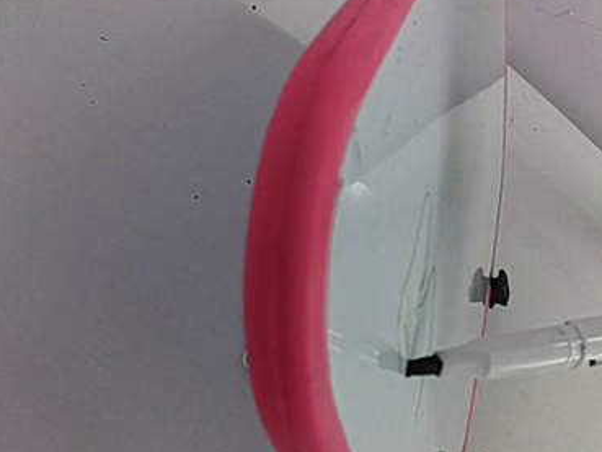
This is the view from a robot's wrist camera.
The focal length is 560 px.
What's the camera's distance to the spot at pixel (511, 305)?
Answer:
433 mm
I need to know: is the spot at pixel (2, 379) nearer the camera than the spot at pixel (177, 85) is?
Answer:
Yes
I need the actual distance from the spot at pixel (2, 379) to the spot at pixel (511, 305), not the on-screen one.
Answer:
375 mm
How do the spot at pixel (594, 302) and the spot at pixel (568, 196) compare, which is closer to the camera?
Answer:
The spot at pixel (594, 302)
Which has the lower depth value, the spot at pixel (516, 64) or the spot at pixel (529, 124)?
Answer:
The spot at pixel (529, 124)
